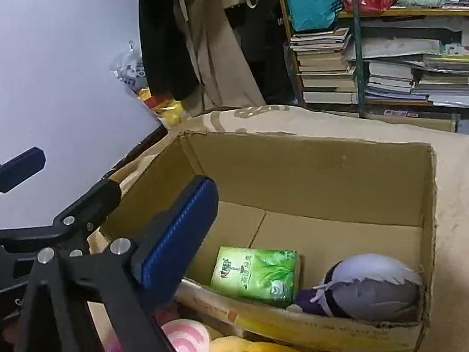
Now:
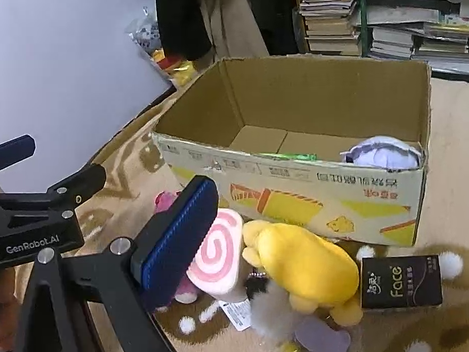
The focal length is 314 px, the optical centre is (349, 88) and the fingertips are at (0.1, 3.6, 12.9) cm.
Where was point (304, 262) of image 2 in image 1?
out of view
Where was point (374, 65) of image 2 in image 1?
[365, 145]
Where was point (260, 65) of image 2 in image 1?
[228, 141]
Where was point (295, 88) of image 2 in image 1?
[270, 168]
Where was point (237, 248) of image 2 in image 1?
out of view
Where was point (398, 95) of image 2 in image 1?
[396, 180]
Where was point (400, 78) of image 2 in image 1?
[398, 161]
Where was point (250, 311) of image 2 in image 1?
out of view
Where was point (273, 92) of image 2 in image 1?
[246, 170]
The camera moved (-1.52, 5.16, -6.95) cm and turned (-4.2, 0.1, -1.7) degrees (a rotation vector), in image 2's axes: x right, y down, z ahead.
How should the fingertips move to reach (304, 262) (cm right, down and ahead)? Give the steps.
Match in image 1: out of view, so can't triangulate
Depth by eye ≈ 19.3 cm
Right of the camera ≈ -3.1 cm
Down from the camera ≈ 12.1 cm
Offset = (right, down, depth) − fingertips = (-3.1, 12.1, 19.3) − (0.1, 3.6, 12.9) = (-3.2, 8.5, 6.4) cm
If I closed now, would that point be between the fingertips? no
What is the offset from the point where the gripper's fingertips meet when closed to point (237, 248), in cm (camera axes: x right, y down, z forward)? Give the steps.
Match in image 1: out of view, so can't triangulate
Depth by eye ≈ 21.7 cm
Right of the camera ≈ -9.0 cm
Down from the camera ≈ 12.9 cm
Offset = (right, down, depth) − fingertips = (-9.0, 12.9, 21.7) − (0.1, 3.6, 12.9) = (-9.1, 9.3, 8.8) cm
If I closed now, would that point be between the fingertips? no
